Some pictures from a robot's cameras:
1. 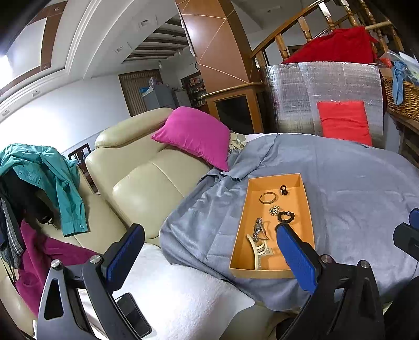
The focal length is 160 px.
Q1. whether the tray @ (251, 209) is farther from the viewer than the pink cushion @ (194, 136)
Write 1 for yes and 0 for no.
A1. 0

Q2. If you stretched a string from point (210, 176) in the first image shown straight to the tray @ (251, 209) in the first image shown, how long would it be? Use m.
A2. 0.300

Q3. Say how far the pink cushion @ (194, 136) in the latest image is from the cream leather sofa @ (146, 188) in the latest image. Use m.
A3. 0.316

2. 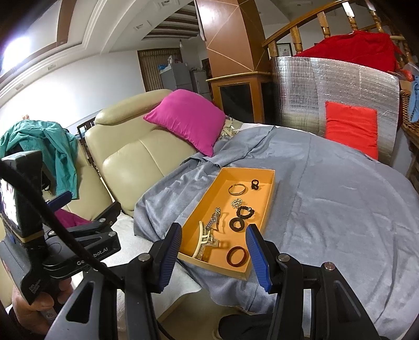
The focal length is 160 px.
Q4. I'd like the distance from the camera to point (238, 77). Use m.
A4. 0.933

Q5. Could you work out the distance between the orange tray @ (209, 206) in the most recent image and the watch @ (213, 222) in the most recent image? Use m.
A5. 0.070

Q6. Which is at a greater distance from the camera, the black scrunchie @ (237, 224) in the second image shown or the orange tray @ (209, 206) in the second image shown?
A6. orange tray

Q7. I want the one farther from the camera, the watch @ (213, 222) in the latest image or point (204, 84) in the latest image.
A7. point (204, 84) in the latest image

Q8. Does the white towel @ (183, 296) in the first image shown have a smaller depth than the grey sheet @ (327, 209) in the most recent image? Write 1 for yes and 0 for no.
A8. 1

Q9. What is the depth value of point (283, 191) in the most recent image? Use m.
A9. 0.507

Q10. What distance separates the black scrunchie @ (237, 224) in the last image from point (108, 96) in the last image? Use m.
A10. 4.231

